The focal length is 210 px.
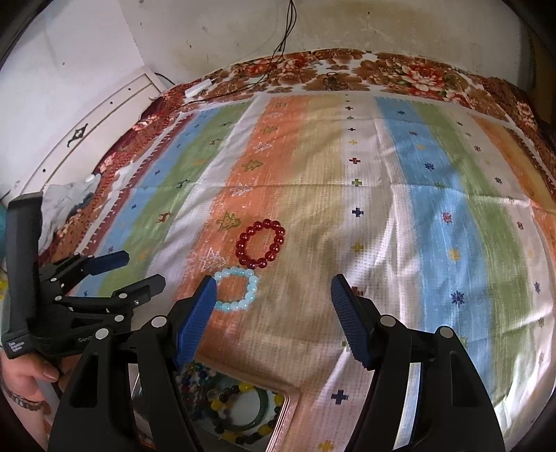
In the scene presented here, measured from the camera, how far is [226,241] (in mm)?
301

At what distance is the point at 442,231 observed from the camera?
0.228 metres

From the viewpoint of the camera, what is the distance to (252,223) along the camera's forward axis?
312mm

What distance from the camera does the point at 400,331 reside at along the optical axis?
62mm

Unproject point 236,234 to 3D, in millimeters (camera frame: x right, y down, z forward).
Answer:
(-58, 10, 306)

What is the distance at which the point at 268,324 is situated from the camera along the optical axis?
21.9 cm

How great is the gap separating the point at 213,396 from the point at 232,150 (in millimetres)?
450

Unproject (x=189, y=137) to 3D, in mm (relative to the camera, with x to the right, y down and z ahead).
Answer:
(-257, -264, 550)

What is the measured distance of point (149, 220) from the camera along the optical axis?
0.368 m

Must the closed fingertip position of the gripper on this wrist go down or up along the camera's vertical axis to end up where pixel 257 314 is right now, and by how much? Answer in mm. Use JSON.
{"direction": "down", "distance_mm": 62}

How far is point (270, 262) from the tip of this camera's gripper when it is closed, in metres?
0.138

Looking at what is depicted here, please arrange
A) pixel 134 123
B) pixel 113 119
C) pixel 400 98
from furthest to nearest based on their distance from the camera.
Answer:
pixel 134 123 → pixel 113 119 → pixel 400 98

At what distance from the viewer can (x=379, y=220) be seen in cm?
26.2

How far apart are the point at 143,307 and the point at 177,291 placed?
66 millimetres

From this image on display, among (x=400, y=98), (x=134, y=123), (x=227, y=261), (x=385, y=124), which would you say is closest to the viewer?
(x=227, y=261)

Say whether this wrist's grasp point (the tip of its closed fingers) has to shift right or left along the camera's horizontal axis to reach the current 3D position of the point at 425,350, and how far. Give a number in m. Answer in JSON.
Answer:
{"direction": "right", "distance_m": 0.051}

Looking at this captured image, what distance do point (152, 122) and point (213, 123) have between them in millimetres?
438

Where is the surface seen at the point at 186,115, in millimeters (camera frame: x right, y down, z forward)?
(-349, -429, 686)

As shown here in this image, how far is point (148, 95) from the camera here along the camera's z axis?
0.880 meters

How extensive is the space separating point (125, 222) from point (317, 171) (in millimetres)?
415

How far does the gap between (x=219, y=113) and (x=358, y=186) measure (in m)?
0.540

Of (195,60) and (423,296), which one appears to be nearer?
(423,296)

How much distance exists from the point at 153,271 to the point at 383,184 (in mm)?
381

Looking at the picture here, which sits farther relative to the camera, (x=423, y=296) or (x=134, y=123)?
(x=134, y=123)

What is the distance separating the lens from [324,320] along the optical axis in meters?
0.208

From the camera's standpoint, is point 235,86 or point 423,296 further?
point 235,86

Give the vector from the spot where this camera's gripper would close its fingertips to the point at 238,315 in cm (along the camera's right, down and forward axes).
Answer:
(-4.6, 6.5, 10.3)
